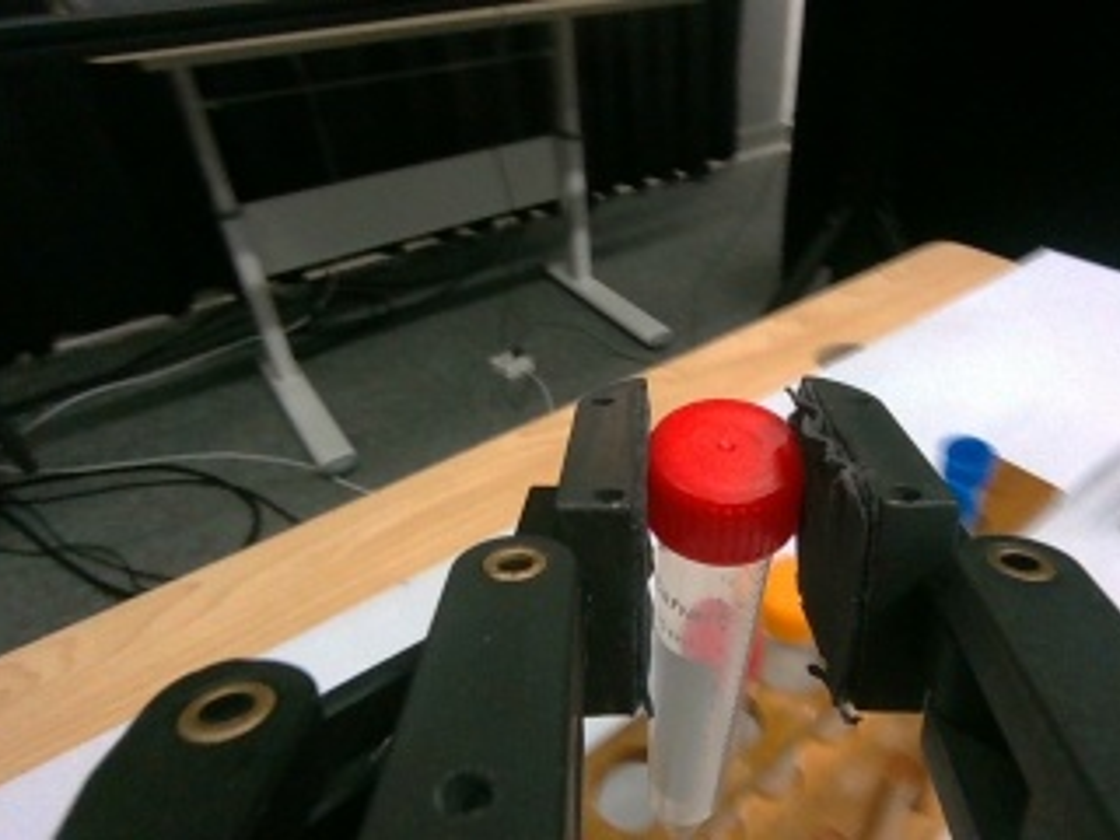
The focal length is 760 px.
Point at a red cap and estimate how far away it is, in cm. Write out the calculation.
Position in the image: (726, 477)
Edge pixels: (726, 400), (726, 565)
Apparent size = 565 - 400 = 165 px
True size ≈ 2.2 cm
Depth = focal length × true size / apparent size = 760 × 2.2 / 165 = 10.1 cm
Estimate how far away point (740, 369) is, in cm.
55.3
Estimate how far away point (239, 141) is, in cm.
163.8
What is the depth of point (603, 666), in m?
0.080
